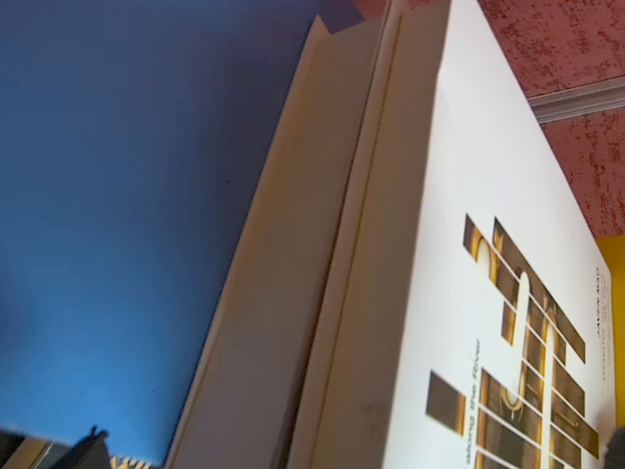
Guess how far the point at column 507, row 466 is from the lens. 17.1 cm
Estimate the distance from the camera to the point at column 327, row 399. 12.7 cm
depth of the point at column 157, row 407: 14.8 cm
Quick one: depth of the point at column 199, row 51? 16.5 cm
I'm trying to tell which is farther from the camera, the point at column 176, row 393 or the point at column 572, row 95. the point at column 572, row 95
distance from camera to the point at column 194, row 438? 14.7 cm
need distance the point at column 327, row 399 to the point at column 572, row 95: 74.8 cm
